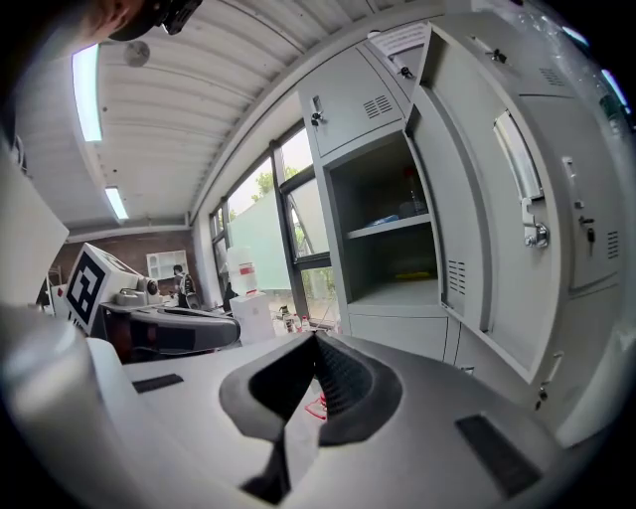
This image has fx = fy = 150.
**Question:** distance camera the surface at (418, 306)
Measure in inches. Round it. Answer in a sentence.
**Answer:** Measured from the camera, the surface at (418, 306) is 12 inches away.

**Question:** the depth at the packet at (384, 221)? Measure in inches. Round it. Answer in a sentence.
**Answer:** The camera sees the packet at (384, 221) at a depth of 16 inches.

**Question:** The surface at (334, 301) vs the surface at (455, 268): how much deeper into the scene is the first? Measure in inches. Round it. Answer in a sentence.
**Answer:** Behind the surface at (455, 268), at a greater camera distance, sits the surface at (334, 301), by 45 inches.

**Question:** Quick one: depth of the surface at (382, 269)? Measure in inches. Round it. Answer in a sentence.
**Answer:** From the viewpoint of this photo, the surface at (382, 269) is 28 inches away.

